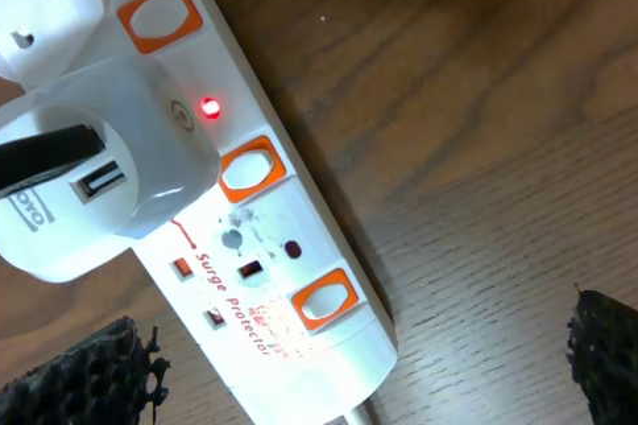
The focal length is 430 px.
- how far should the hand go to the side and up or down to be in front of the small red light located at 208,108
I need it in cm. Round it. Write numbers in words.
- Four centimetres to the left, four centimetres up
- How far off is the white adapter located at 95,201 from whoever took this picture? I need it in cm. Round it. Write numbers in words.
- Eleven centimetres
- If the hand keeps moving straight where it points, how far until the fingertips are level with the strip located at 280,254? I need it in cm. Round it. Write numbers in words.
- Five centimetres
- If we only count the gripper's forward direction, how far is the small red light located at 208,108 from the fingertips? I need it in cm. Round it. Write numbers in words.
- Seven centimetres
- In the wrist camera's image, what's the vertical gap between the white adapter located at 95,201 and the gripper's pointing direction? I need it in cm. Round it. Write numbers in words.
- Two centimetres up
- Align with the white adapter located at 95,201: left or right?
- Left
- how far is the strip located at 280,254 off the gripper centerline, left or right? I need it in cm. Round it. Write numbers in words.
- Two centimetres to the left
